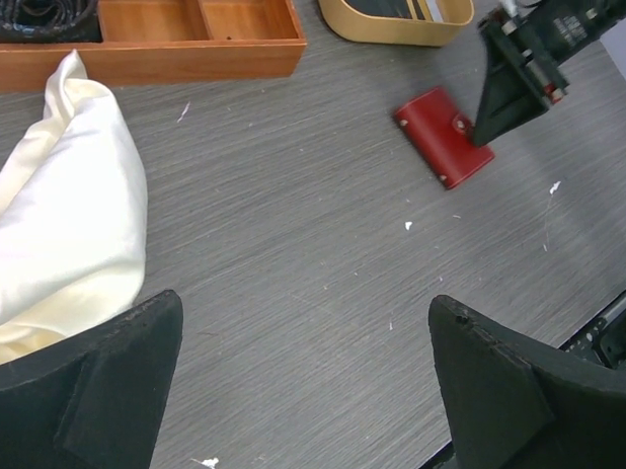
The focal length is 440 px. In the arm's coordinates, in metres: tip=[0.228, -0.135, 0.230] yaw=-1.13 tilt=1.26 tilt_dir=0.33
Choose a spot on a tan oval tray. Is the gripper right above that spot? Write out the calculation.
Tan oval tray: at (360, 27)
Where the gripper would land: (211, 362)
Gap right in the image ≈ 0.121 m
Gap up in the image ≈ 0.346 m
Image right, in the arm's axes = (cos(yaw), sin(yaw)) = (cos(-1.13), sin(-1.13)) = (0.427, -0.904)
Image up, in the arm's axes = (-sin(yaw), cos(yaw)) = (0.904, 0.427)
Move = gap right × image right + gap up × image up = 0.121 × (0.427, -0.904) + 0.346 × (0.904, 0.427) = (0.364, 0.038) m
Target = tip + move = (0.228, -0.135) + (0.364, 0.038) = (0.592, -0.097) m
Length of the move = √(0.364² + 0.038²) = 0.366 m
Lined up (within 0.02 m)? 0.366 ≥ 0.02, so no
